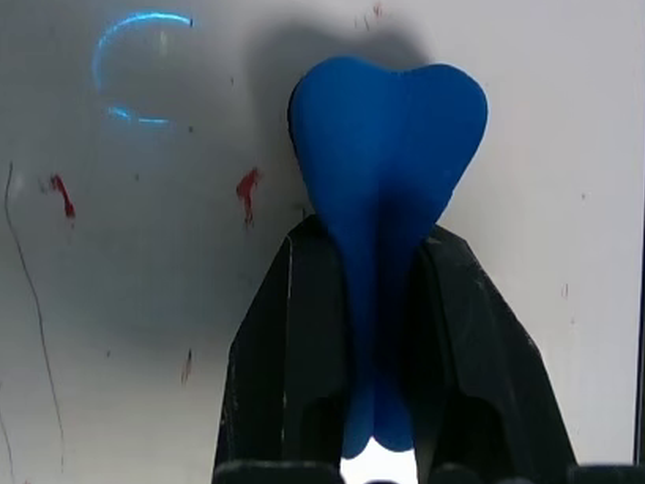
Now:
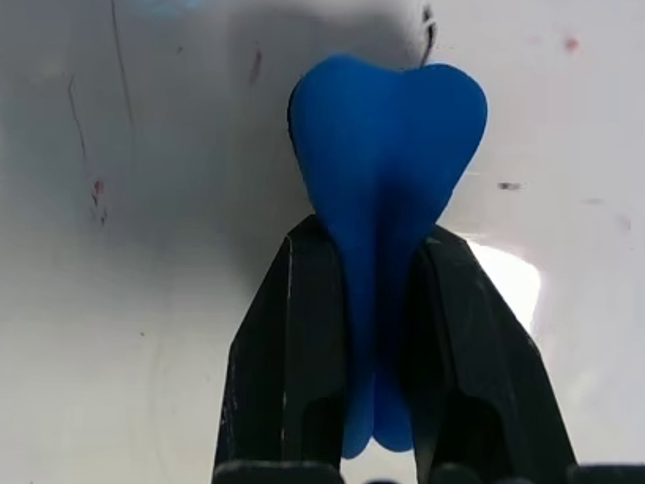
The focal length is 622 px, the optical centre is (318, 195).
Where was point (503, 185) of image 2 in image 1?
hidden
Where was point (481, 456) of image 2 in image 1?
on the gripper
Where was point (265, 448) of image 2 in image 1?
on the gripper
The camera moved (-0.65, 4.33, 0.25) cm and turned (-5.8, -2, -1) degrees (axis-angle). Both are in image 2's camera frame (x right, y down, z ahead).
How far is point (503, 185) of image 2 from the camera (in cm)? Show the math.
In image 1: hidden, so can't triangulate
Depth by eye ≈ 16.1 cm
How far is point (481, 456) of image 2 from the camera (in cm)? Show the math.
In image 1: it moves with the camera, so can't triangulate
Depth by eye ≈ 7.9 cm
